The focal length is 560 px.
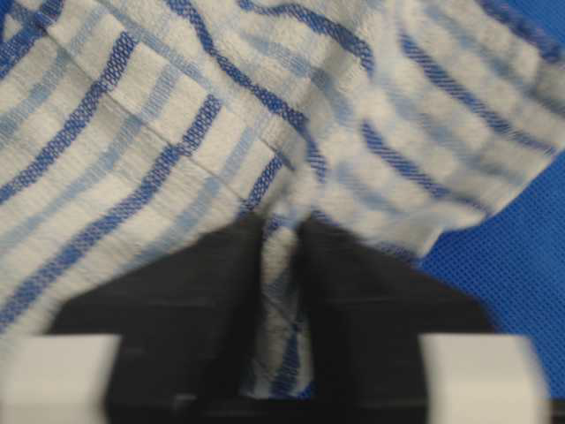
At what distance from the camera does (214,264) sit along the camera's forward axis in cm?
11.4

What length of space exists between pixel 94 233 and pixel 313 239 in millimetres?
56

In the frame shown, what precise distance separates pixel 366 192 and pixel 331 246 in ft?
0.10

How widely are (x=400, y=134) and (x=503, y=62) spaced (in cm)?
3.5

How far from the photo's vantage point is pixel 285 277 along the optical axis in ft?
0.44

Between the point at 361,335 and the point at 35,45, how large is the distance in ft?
0.40

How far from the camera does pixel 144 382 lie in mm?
78

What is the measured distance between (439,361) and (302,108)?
86 millimetres

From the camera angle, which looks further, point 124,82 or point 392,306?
point 124,82

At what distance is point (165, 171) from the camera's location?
147mm

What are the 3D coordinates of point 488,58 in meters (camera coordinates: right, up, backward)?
(0.060, 0.041, -0.154)

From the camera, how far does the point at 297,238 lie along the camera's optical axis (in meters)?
0.14

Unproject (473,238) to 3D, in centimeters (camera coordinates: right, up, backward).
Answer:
(5.6, -0.9, -15.6)

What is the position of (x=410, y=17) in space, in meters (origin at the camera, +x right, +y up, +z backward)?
(0.038, 0.052, -0.154)

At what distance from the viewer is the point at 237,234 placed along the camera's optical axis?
127 millimetres

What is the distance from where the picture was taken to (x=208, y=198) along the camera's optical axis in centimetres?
14.5

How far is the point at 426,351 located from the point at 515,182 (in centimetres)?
7.9

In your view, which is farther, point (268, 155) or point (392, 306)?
point (268, 155)

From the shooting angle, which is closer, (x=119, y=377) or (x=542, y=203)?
(x=119, y=377)

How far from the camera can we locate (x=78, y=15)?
150 mm

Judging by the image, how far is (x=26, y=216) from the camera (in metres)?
0.14
